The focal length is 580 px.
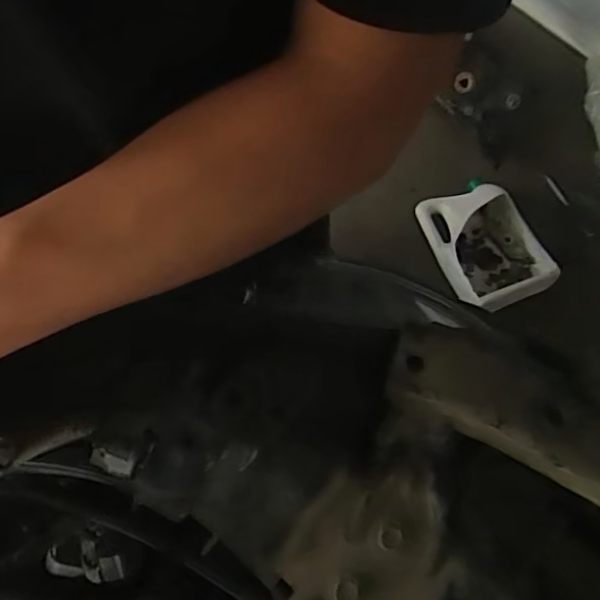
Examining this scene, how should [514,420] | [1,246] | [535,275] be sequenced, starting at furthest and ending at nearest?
[535,275]
[514,420]
[1,246]

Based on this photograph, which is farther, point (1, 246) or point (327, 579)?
point (327, 579)

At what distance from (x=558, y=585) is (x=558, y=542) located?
2.5 cm

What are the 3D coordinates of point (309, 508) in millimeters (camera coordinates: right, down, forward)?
(5, 111, 307)

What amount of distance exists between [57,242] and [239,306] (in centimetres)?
14.7

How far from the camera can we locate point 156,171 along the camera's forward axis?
0.24m

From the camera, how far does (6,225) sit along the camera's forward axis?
0.24 metres

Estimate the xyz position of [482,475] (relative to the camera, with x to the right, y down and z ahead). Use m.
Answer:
(0.114, 0.109, 0.361)

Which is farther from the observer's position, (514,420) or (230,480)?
(514,420)

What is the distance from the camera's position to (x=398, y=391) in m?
0.34

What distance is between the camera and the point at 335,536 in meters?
0.30

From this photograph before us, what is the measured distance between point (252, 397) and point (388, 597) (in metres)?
0.12

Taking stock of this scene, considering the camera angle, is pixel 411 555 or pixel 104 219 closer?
pixel 104 219

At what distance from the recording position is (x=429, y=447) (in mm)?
338

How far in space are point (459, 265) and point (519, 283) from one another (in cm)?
13.5

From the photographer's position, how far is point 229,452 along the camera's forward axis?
309 millimetres

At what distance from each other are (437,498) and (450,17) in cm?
23.8

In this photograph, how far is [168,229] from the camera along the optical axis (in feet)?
0.78

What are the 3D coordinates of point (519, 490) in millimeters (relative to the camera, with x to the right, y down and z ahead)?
(135, 117, 356)

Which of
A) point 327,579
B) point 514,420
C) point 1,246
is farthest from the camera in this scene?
point 514,420

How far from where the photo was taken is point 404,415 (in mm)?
347

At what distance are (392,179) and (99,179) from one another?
1.27 metres

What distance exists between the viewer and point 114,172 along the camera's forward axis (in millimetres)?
244
